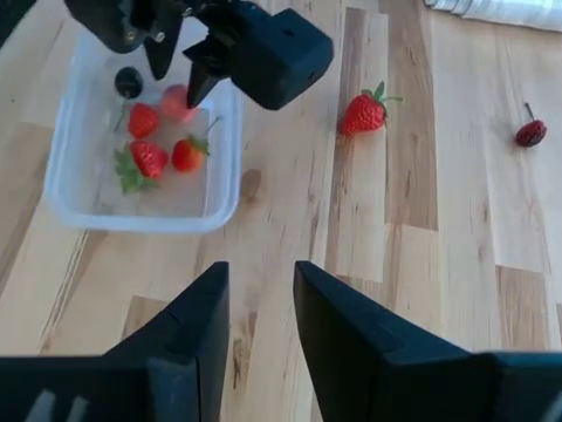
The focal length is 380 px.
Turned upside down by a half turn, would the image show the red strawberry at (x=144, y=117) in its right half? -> Yes.
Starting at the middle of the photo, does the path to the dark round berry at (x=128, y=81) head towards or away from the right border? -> Away from.
